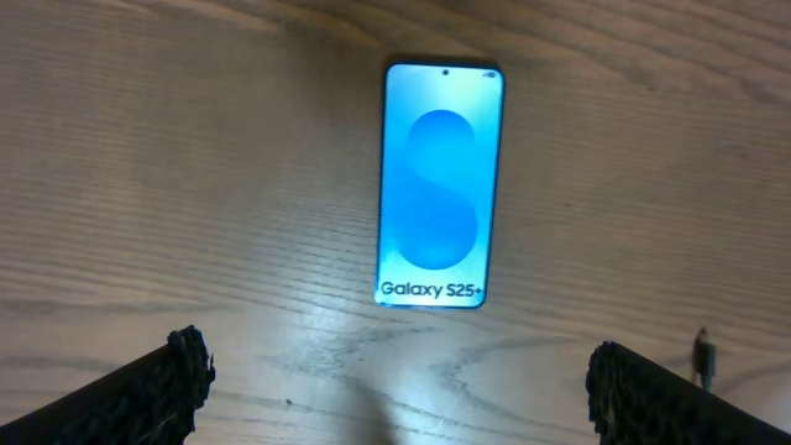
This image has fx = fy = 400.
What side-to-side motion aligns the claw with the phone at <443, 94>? Right 2.7 centimetres
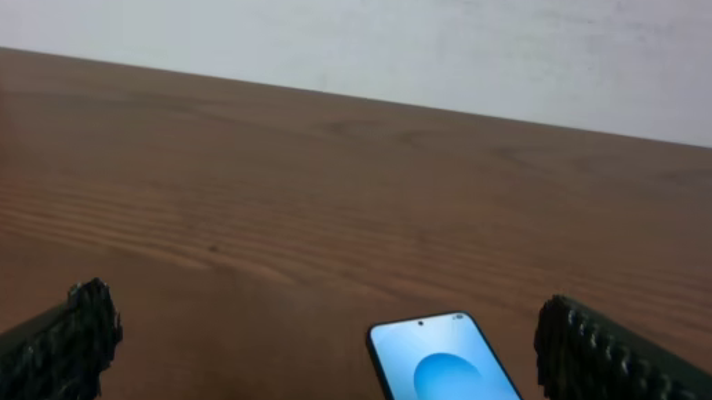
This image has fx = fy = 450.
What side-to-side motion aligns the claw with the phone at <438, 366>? Right 6.6 centimetres
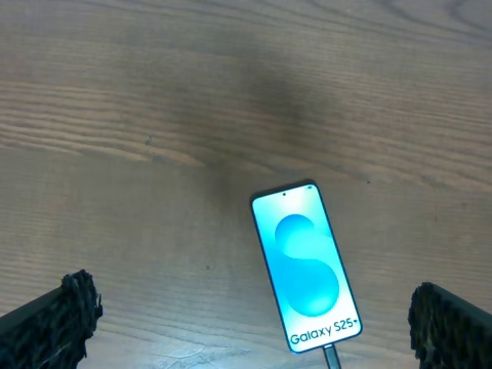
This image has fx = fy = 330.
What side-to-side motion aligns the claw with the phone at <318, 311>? Right 6.3 centimetres
